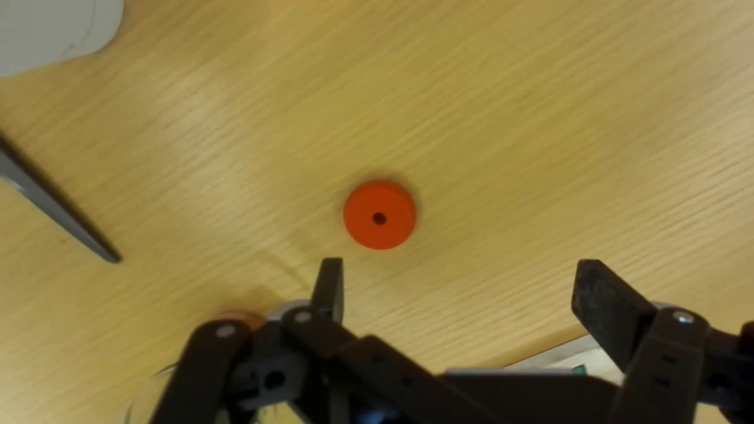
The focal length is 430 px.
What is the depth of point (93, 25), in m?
0.180
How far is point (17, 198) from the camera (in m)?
0.236
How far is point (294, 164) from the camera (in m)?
0.219
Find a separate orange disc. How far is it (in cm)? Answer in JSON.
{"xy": [378, 209], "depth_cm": 21.7}
